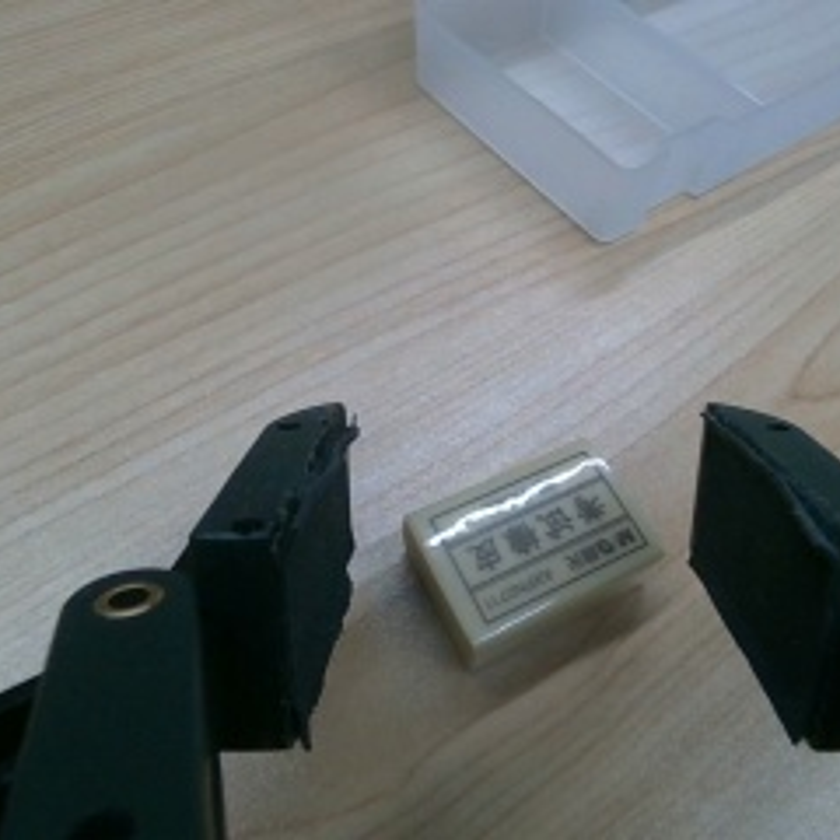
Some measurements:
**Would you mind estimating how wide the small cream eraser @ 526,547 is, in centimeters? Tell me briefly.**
The breadth of the small cream eraser @ 526,547 is about 2.2 cm.

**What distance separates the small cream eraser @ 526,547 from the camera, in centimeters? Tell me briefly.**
The camera sees the small cream eraser @ 526,547 at a depth of 10.9 cm.

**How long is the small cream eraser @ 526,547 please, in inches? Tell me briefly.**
Physically, the small cream eraser @ 526,547 is about 1.3 in in length.

